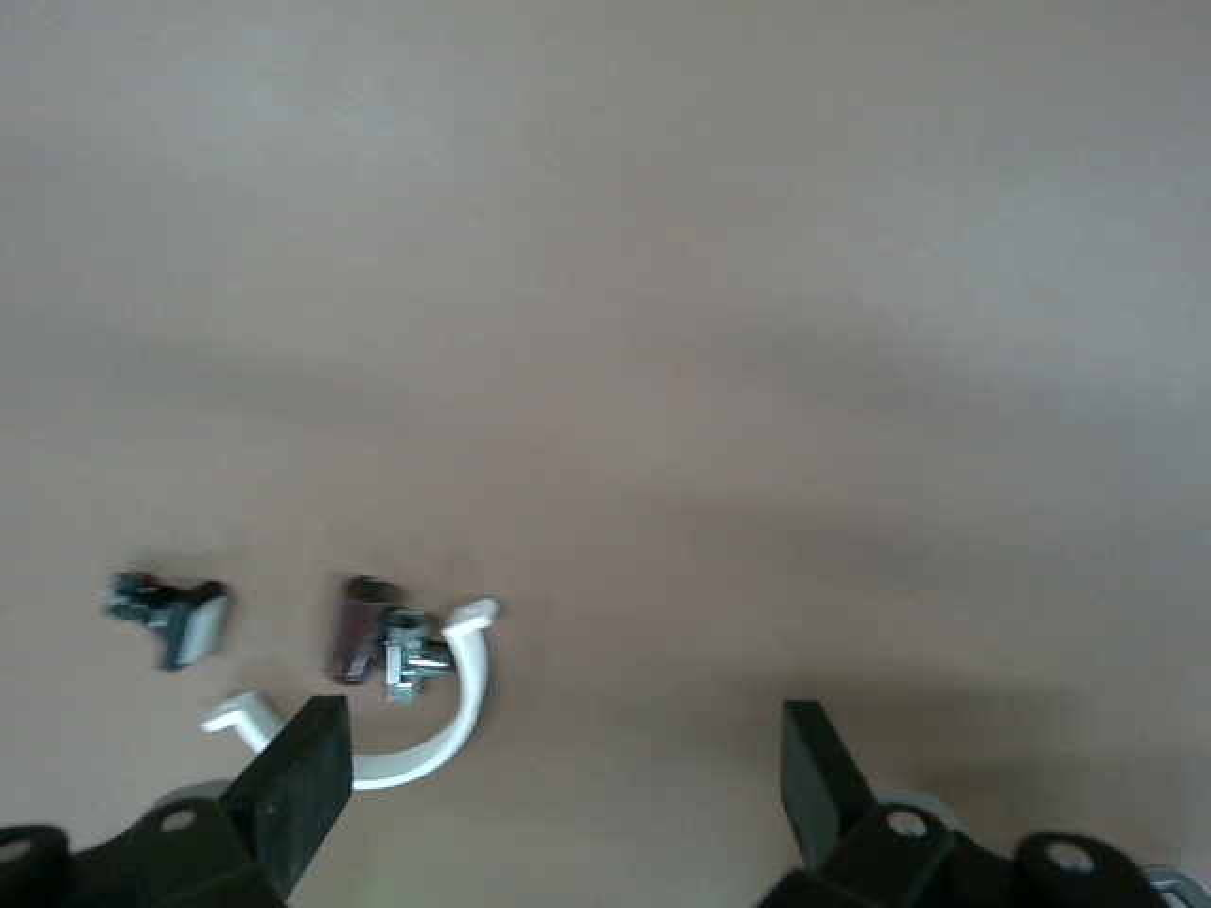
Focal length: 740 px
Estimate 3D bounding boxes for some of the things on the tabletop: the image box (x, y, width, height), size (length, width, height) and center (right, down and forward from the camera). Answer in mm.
silver metal connector: [386, 609, 68, 97], [60, 38, 19], [-114, 126, 456] mm

